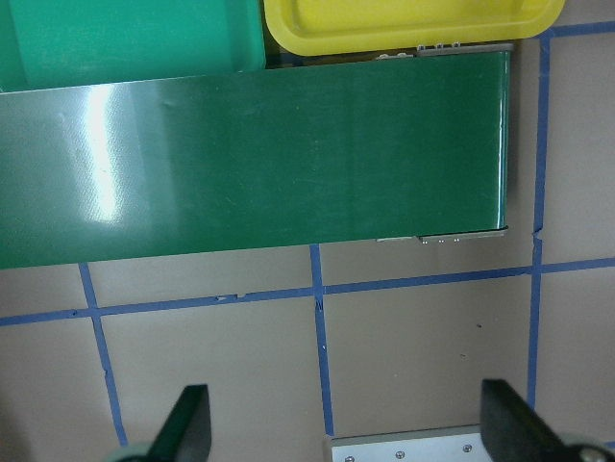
To center the gripper's aim on the yellow tray at pixel (310, 28), which vertical direction in the camera picture? up
Looking at the image, is the green tray at pixel (56, 42) situated on the gripper's left or right? left
camera to the yellow tray at pixel (310, 28) distance pls
Measure in m. Leave out the unit. 0.415
how much further forward from the gripper tips to the green tray at pixel (56, 42)
Measure in m. Leave out the unit. 0.279
sideways move needed to align with the yellow tray at pixel (310, 28), in m? 0.011 to the left
